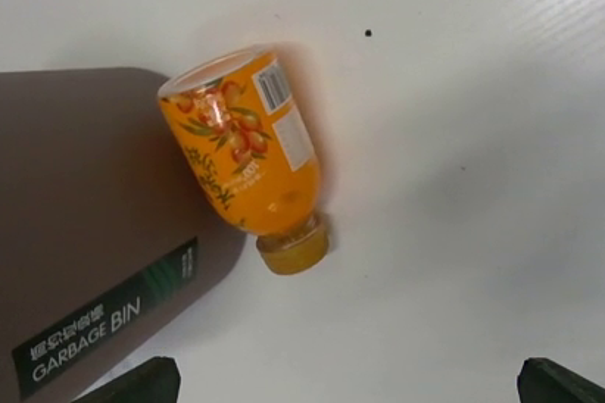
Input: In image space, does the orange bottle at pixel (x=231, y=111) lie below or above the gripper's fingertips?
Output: In the photo, the orange bottle at pixel (x=231, y=111) is above the gripper's fingertips.
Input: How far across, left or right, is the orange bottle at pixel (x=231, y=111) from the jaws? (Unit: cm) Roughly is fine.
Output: It's 5 cm to the left.
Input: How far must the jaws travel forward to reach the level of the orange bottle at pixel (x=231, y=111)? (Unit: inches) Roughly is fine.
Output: Close to 6 in.
